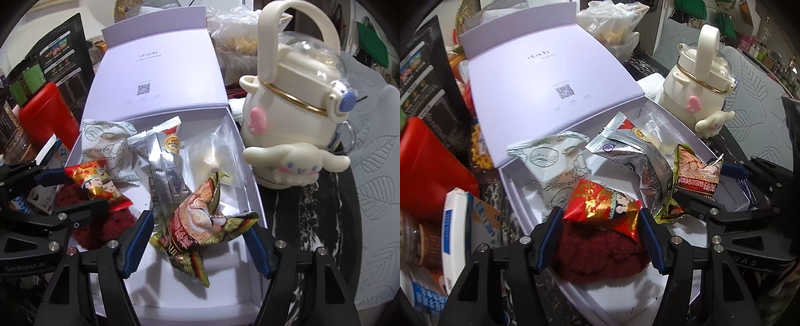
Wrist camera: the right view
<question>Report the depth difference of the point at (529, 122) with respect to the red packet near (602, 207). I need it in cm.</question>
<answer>4.5 centimetres</answer>
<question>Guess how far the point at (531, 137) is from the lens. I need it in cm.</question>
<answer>14.9 centimetres</answer>
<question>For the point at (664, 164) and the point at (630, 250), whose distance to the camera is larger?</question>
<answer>The point at (664, 164)</answer>
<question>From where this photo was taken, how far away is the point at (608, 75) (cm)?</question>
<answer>19.1 centimetres</answer>
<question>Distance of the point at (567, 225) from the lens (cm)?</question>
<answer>11.5 centimetres</answer>
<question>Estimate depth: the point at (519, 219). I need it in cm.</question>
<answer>11.5 centimetres</answer>
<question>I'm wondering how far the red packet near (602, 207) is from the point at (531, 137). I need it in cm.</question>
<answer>10.5 centimetres</answer>
